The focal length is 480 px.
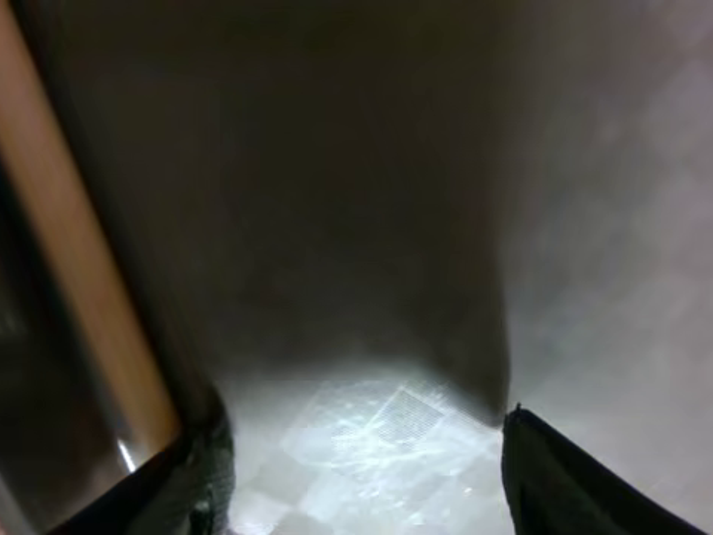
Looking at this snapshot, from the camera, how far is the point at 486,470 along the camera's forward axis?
0.107 m

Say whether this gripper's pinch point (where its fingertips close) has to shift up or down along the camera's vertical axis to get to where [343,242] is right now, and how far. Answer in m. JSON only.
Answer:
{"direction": "up", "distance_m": 0.038}

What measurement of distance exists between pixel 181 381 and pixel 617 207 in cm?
8.6

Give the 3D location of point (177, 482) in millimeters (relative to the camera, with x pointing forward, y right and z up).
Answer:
(73, -27, -32)

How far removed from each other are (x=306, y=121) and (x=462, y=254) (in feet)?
0.116

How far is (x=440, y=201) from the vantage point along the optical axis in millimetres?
82

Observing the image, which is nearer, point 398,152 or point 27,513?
point 398,152

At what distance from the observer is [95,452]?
0.095 metres

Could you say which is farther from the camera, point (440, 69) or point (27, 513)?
point (27, 513)

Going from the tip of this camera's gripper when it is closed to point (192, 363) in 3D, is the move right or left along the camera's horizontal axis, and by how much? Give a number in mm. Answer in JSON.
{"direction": "left", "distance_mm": 30}

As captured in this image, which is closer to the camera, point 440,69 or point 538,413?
point 440,69

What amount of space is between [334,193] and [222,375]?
41mm

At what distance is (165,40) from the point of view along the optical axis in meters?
0.069

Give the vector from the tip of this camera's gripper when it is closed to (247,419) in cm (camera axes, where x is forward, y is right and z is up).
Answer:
(0.0, -2.1, 0.4)

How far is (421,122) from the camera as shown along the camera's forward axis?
0.077 metres

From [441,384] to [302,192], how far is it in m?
0.048

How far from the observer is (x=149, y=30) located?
0.068 metres

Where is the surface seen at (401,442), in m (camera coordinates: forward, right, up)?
(0.102, 0.010, -0.037)

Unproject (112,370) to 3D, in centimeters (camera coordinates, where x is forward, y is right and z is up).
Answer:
(8.8, -4.5, -1.9)

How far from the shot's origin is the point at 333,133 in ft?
0.249

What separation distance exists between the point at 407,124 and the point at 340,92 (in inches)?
0.46

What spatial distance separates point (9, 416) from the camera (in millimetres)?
90

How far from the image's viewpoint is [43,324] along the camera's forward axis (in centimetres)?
8.4

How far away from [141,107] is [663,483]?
138 mm

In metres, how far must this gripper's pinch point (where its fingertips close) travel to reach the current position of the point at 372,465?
0.013
